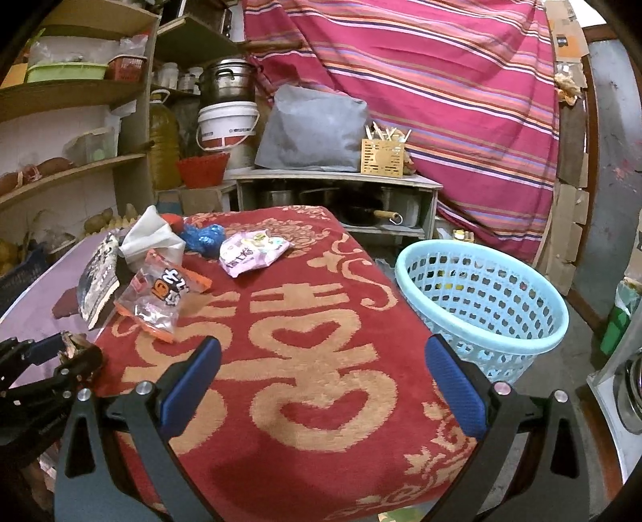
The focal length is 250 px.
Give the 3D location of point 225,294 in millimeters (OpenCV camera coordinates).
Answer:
(-107, 34, 258)

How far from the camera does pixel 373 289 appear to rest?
0.266m

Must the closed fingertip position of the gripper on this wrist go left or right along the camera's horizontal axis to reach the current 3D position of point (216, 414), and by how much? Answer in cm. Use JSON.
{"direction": "left", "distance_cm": 7.0}

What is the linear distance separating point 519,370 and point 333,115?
0.922 m

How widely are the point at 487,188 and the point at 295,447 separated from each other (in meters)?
1.376

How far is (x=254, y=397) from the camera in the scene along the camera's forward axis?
146 millimetres

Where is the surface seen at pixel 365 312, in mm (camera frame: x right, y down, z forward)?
(41, 47, 230)

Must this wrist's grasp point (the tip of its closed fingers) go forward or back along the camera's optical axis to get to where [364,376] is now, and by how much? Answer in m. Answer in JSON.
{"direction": "forward", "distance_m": 0.036}

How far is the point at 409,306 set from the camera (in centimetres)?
23.8

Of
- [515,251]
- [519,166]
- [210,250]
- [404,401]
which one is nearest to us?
[404,401]

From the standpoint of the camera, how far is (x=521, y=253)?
3.903 feet

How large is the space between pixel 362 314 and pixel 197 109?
1.351 meters

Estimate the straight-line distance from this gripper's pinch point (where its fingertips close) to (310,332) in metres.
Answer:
0.083

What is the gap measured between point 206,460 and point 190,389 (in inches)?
3.08

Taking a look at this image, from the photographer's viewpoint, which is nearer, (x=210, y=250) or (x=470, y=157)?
(x=210, y=250)

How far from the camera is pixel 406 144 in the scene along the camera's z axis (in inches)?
40.28

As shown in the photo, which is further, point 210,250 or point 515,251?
point 515,251

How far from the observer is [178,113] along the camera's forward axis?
914mm

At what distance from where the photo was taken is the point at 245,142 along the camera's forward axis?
1.001 metres

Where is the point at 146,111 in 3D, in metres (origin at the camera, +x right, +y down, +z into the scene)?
(-0.677, -0.585, 0.634)

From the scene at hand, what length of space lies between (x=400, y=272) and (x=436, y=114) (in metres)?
1.093

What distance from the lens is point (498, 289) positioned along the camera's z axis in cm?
33.8

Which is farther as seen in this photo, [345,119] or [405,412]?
[345,119]

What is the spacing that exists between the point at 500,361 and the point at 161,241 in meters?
0.390

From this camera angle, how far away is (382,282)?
0.279m

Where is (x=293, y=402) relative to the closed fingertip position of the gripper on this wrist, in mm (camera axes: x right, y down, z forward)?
(-20, 56, 16)

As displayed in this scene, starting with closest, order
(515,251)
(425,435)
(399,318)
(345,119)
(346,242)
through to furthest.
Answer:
(425,435)
(399,318)
(346,242)
(345,119)
(515,251)
